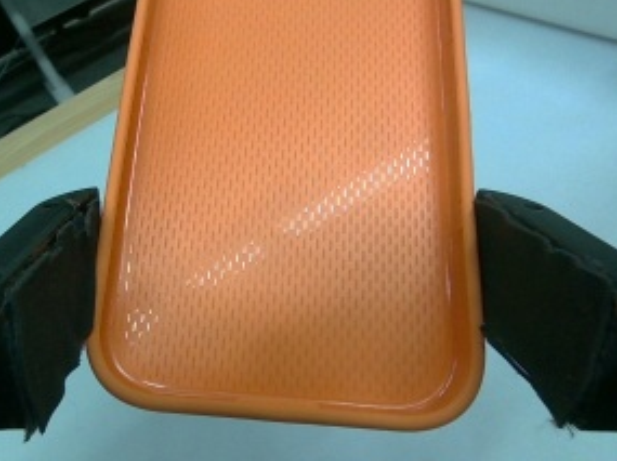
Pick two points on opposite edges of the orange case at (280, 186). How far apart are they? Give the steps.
True size ≈ 7.1 cm
Edges: (107, 186), (473, 186)
Apparent size = 473 - 107 = 366 px
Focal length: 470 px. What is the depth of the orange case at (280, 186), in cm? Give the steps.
Depth = focal length * true size / apparent size = 470 * 7.1 / 366 = 9.1 cm
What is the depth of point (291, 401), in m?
0.082
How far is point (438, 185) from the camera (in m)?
0.095
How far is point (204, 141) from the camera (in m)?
0.101
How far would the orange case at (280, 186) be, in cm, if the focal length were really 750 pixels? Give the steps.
Depth = focal length * true size / apparent size = 750 * 7.1 / 366 = 14.5 cm
